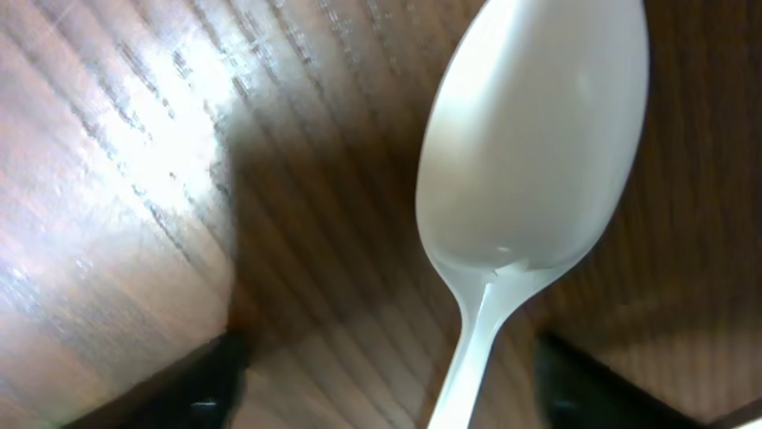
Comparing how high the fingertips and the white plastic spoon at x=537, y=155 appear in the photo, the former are lower.
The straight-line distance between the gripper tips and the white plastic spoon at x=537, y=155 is 5.9 centimetres.
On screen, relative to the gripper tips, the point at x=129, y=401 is lower.
